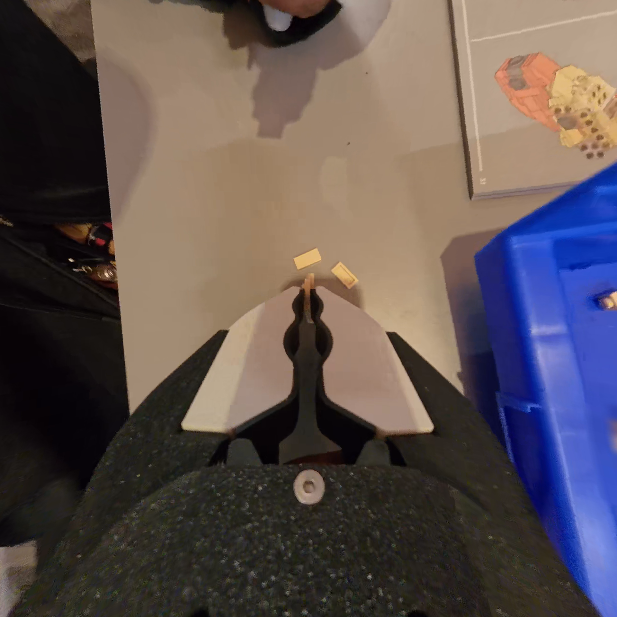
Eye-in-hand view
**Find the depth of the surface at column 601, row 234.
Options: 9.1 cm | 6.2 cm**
9.1 cm

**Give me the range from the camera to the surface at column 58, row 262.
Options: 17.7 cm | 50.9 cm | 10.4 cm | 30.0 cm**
17.7 cm

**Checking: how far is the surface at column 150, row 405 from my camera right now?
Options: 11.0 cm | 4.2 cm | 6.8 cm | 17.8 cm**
6.8 cm

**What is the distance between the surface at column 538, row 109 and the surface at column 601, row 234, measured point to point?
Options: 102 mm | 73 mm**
102 mm

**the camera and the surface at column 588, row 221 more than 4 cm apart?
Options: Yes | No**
Yes

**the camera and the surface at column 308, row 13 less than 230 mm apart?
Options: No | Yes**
Yes

